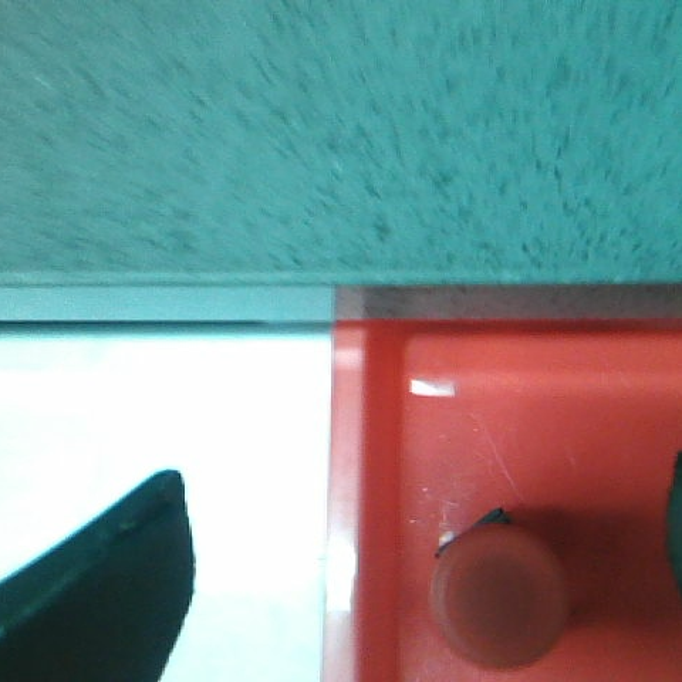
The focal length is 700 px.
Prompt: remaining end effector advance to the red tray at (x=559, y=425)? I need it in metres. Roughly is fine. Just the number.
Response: 0.15

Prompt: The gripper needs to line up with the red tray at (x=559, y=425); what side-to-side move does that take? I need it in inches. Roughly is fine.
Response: 2 to the right

